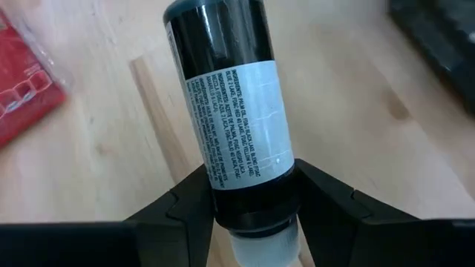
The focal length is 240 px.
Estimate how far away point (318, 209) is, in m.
0.079
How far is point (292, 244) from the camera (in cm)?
9.0
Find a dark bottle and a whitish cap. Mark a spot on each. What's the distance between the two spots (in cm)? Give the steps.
Dark bottle: at (231, 96), depth ~ 7.4 cm
Whitish cap: at (255, 248), depth ~ 8.6 cm
Offset across the image ~ 5.4 cm
Depth offset = 8.6 - 7.4 = 1.2 cm
Distance = sqrt(offset across the image**2 + depth offset**2) = sqrt(5.4**2 + 1.2**2) = 5.5 cm
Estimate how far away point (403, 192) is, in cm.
12.0
